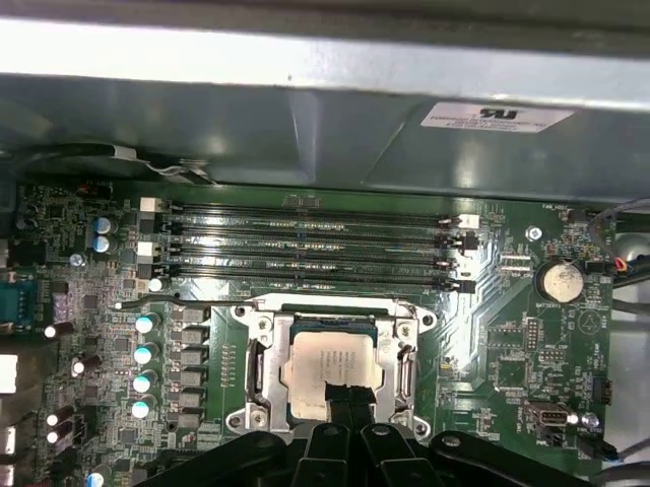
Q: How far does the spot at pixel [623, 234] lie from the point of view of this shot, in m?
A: 0.223 meters
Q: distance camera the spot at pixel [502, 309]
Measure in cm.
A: 20.5 centimeters
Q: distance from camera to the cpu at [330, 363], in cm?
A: 19.5 centimeters
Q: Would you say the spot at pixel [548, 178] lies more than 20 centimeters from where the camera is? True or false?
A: false
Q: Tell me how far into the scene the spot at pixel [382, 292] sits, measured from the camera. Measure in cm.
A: 20.2 centimeters
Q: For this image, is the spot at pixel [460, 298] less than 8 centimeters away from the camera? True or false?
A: false
